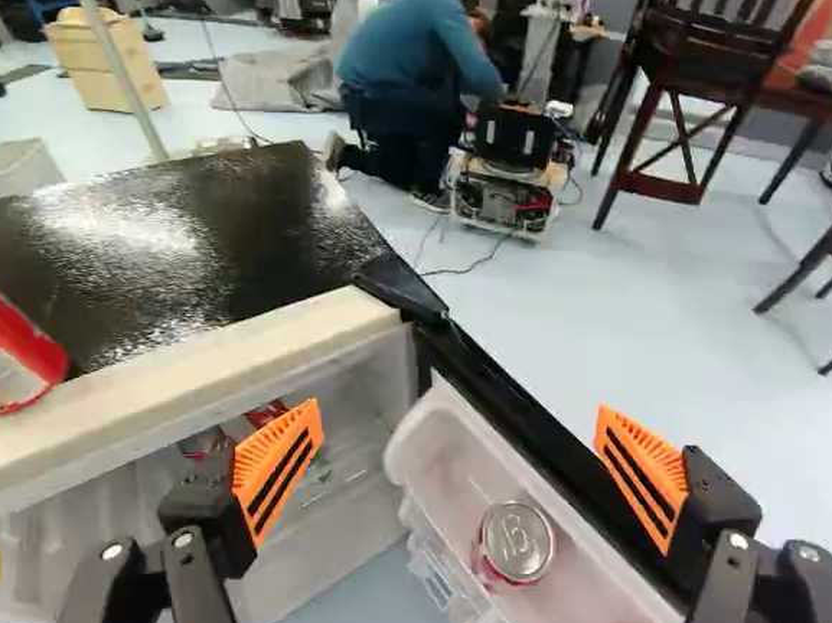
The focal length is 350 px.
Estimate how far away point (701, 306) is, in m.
1.554
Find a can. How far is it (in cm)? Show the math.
Pixel: (516, 544)
Edges: (479, 542), (554, 542)
Size in pixels = 554 − 479 = 75 px
Physical size ≈ 5.4 cm
Distance = focal length × physical size ÷ size in pixels = 350 × 5.4 ÷ 75 = 25.2 cm
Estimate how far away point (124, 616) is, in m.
0.090
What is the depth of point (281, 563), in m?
0.723
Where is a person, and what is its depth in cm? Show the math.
Pixel: (413, 82)
Edges: (343, 51), (465, 111)
Size in pixels = √((465 − 343)² + (111 − 51)²) = 136 px
Physical size ≈ 56.6 cm
Distance = focal length × physical size ÷ size in pixels = 350 × 56.6 ÷ 136 = 145.7 cm
